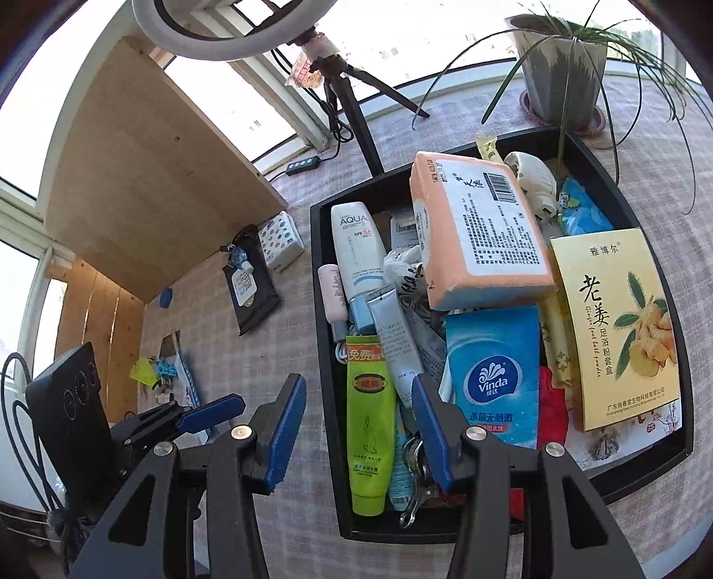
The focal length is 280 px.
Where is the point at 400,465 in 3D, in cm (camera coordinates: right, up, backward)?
(3.6, -12.2, -18.6)

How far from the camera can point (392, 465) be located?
0.597 ft

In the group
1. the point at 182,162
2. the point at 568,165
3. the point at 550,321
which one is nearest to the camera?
the point at 550,321

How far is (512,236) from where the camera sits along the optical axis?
5.66 inches

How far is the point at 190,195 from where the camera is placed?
0.337 meters

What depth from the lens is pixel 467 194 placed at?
152 mm

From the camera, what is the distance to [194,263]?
0.451m

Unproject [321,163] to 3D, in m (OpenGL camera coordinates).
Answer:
(-0.051, 0.226, -0.392)

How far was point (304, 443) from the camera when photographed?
272 mm

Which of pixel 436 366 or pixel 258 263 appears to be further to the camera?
pixel 258 263

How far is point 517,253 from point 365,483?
0.195 metres

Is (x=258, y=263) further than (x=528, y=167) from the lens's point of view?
Yes

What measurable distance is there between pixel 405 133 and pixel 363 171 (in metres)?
0.086

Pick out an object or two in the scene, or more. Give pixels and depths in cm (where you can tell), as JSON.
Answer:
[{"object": "white AQUA tube", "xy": [357, 245], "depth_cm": 23.4}, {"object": "yellow ginger box", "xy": [620, 325]}, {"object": "green tube", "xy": [368, 423], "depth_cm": 19.9}, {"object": "wooden board", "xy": [152, 187], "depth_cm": 30.6}, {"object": "orange tissue pack", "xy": [477, 232], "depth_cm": 14.4}, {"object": "black tray", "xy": [324, 339], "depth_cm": 23.8}]

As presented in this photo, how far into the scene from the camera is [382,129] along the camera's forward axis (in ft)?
1.157

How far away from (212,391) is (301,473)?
19.7 cm

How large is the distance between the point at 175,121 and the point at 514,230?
1.276 ft

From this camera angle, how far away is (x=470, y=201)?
0.494 ft
